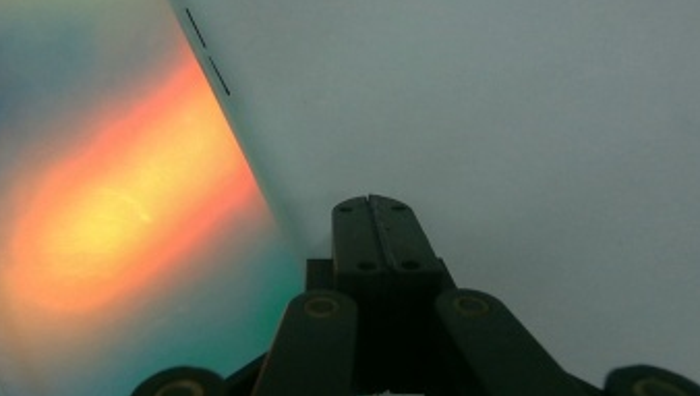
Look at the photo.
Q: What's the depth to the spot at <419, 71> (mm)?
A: Looks like 117 mm.
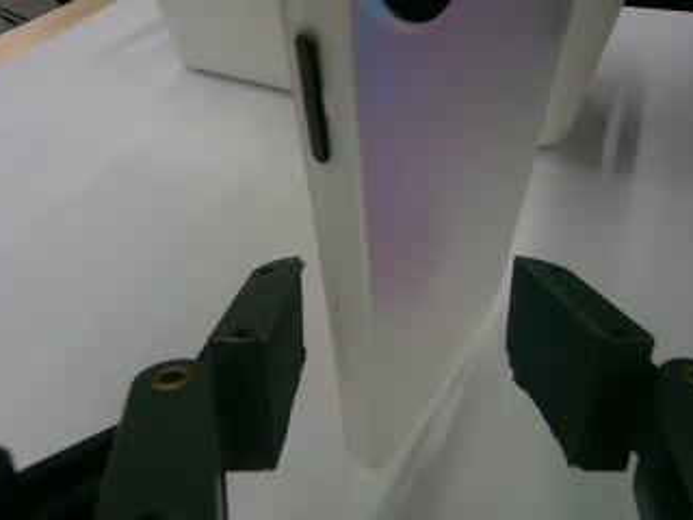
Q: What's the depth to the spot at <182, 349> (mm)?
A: Looks like 187 mm.
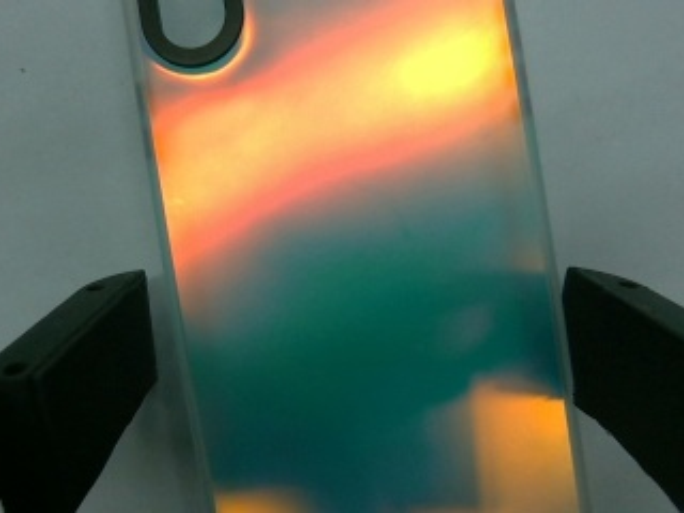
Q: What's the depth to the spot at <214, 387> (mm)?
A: Looks like 89 mm.
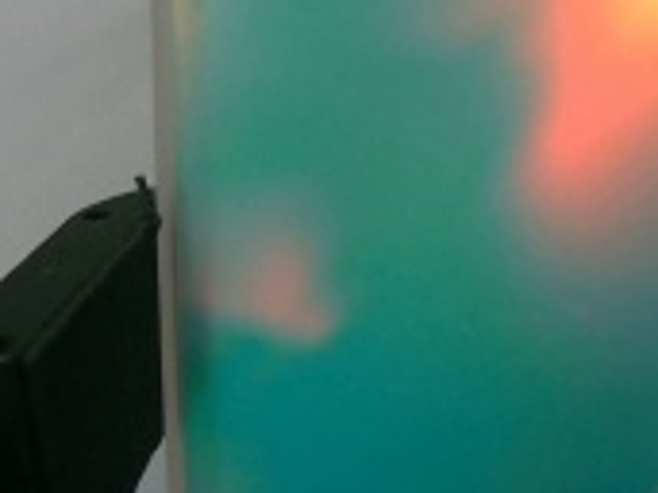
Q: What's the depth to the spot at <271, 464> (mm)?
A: Looks like 89 mm.
